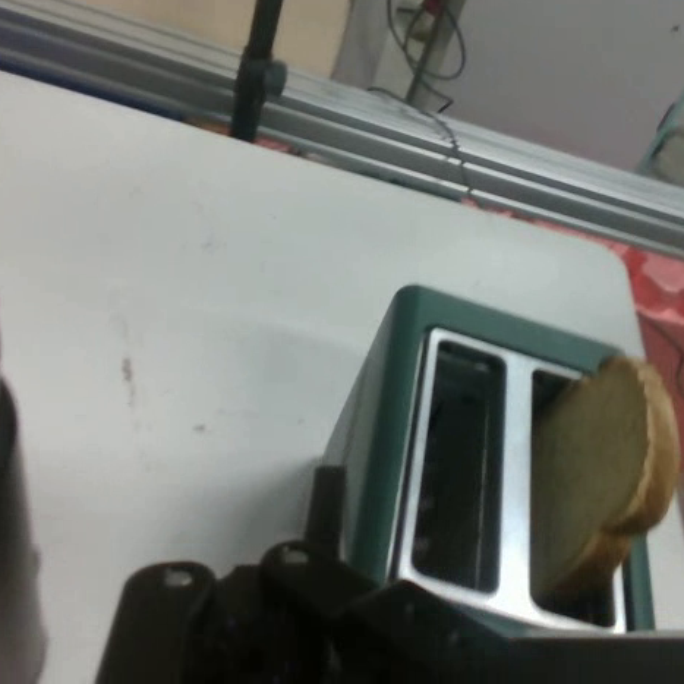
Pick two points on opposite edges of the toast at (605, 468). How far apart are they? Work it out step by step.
Real span ≈ 9.9 cm
Opposite edges: (605, 362), (605, 586)
Span in pixels = 586 − 362 = 224 px
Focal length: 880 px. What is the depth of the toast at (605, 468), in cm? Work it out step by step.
Depth = focal length × real span / span in pixels = 880 × 9.9 / 224 = 38.9 cm
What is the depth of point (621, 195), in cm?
98.6
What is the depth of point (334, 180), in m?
0.749
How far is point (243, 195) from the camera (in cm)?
69.9
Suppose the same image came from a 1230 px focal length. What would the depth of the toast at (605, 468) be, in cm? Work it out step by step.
Depth = focal length × real span / span in pixels = 1230 × 9.9 / 224 = 54.4 cm
